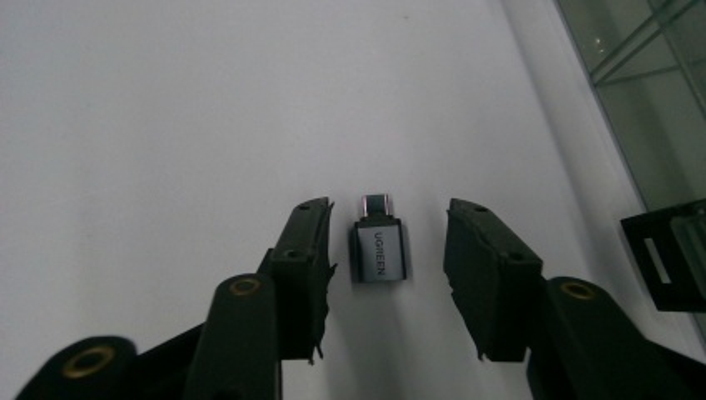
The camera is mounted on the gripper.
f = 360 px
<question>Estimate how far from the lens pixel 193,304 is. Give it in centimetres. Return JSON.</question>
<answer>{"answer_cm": 11.3}</answer>
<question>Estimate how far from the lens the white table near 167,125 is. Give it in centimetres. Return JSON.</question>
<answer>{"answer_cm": 12.6}</answer>
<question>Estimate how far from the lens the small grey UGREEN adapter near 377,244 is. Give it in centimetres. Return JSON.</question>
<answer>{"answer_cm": 10.8}</answer>
